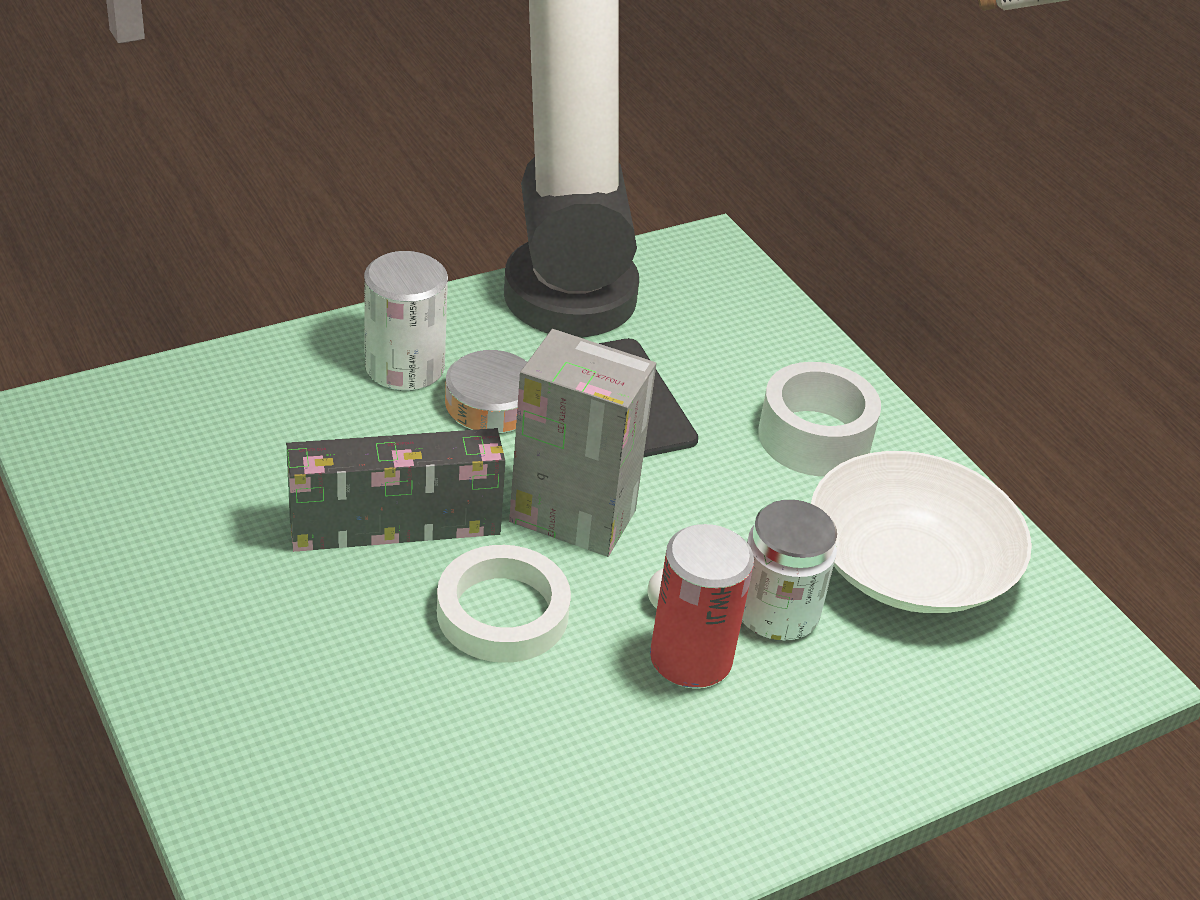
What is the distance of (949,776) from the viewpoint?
1285mm

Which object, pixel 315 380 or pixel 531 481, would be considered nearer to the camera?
pixel 531 481

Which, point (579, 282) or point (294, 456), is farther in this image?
point (579, 282)

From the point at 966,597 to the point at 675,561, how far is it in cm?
29.4

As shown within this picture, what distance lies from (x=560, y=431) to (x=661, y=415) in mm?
217

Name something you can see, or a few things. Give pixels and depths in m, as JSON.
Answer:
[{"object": "box", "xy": [580, 441], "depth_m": 1.358}]

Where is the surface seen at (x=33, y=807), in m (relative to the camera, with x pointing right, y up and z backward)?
(-0.665, -0.420, -1.998)

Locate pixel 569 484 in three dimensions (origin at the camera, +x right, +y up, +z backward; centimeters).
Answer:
(-2.5, -2.8, -139.2)

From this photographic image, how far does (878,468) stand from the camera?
148.5 cm

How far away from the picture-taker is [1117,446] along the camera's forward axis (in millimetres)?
2667

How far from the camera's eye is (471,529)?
4.670 feet

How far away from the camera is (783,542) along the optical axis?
1315 millimetres

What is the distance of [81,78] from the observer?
3.212 metres

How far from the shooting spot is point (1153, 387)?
2.788 meters

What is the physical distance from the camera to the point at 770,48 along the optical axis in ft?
11.595

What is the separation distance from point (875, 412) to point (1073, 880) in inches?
32.57

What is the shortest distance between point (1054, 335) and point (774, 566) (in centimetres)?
169.8

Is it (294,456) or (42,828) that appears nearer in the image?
(294,456)
